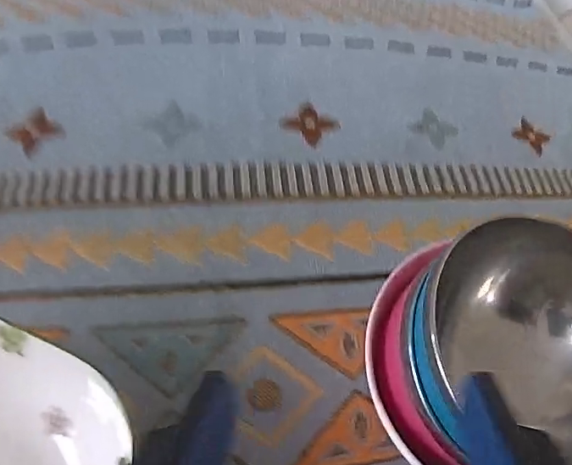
Query: Which sits in front relative to the camera, point <483, 251> or point <388, 106>?
[A] point <483, 251>
[B] point <388, 106>
Result: [A] point <483, 251>
Query: Who is nearer to the camera, point <500, 450> or point <10, 19>?
[A] point <10, 19>
[B] point <500, 450>
Result: [B] point <500, 450>
Query: From this vantage point, how far off is point <391, 187>?
[A] 162 mm
[B] 354 mm
[C] 774 mm
[D] 74 mm
Result: [B] 354 mm
